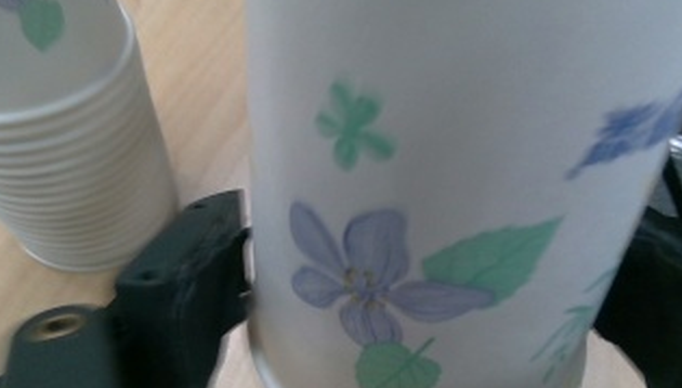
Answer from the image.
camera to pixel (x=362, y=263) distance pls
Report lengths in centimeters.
The depth is 6.3 centimeters.
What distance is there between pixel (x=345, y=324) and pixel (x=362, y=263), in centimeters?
Approximately 1.2 centimeters.
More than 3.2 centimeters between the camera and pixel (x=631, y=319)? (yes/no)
Yes
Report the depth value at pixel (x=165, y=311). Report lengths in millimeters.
The camera is 70 millimeters from pixel (x=165, y=311).
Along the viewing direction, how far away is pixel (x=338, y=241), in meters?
0.063 meters.
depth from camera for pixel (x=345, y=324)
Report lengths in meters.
Roughly 0.069 meters.
